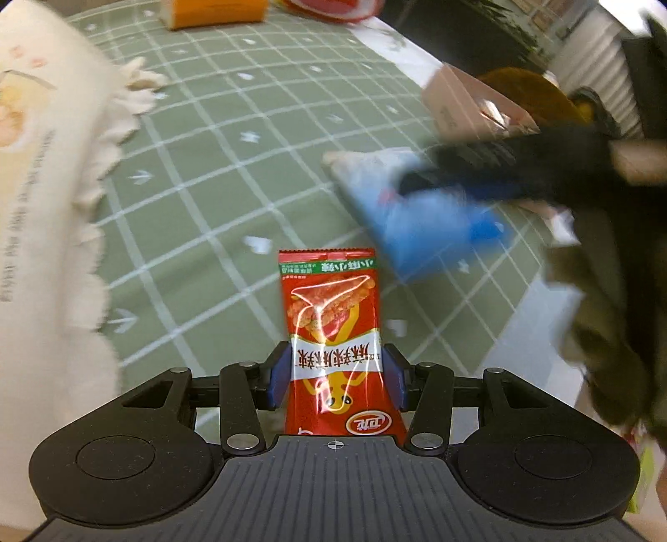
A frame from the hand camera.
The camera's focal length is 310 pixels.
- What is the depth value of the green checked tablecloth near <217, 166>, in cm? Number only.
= 21.6
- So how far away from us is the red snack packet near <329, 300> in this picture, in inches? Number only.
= 6.4
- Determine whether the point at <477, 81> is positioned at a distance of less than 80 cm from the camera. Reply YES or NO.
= YES.
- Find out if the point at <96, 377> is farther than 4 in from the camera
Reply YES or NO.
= YES.
